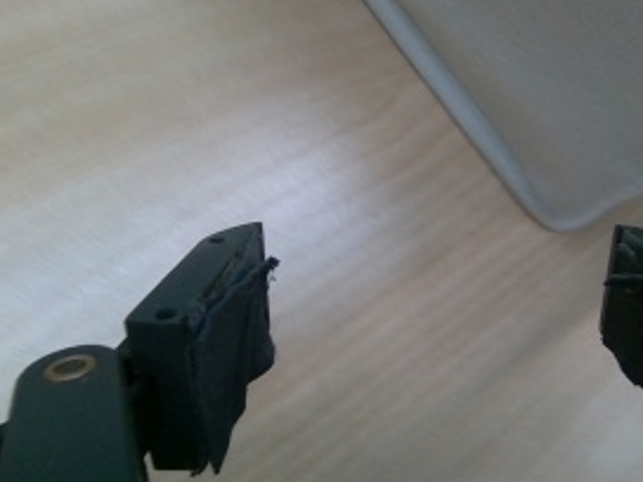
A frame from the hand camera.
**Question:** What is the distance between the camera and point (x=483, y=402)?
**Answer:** Close to 142mm.

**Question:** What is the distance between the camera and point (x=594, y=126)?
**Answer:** Close to 119mm.

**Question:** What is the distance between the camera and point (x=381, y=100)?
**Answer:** Close to 164mm.

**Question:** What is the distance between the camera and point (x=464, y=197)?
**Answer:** Close to 159mm.

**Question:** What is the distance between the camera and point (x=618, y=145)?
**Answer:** Close to 116mm.

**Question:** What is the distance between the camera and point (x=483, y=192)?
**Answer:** Close to 160mm.

